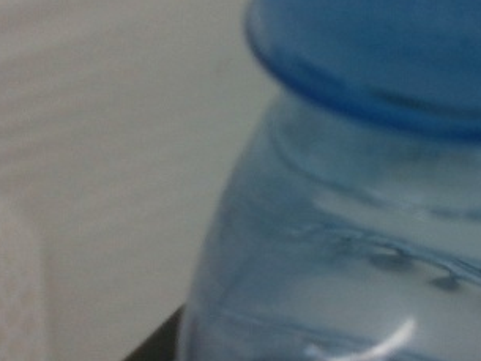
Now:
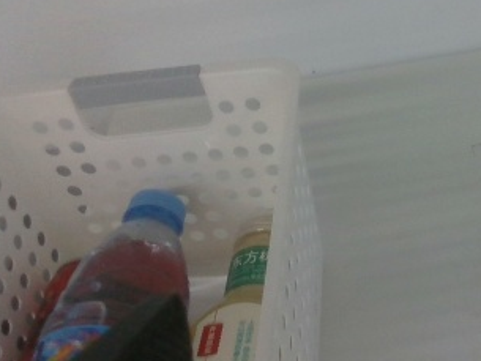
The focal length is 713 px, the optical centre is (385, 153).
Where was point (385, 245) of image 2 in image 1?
[117, 209]
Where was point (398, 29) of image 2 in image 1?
out of view
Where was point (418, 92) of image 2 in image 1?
out of view
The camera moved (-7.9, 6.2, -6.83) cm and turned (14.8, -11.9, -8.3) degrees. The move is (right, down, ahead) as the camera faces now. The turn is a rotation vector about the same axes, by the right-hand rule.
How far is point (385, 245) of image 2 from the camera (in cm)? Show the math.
Match in image 1: (117, 209)
Lens distortion: small
Without the rotation = (117, 209) rotated by (-14.8, 11.9, 8.3) degrees = (249, 364)
Shift in x = 249 - 385 = -136 px
Pixels from centre = 249 - 385 = -136 px
Depth = (focal length * move right - pixels from centre * move ahead) / shift = (713 * (-7.9) - (-136) * (-6.83)) / (-136) = (-5632.7 - 928.88) / (-136) = -6561.58 / (-136) = 48.2 cm
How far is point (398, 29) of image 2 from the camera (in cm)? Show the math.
Match in image 1: out of view, so can't triangulate
Estimated depth ~ 59.0 cm
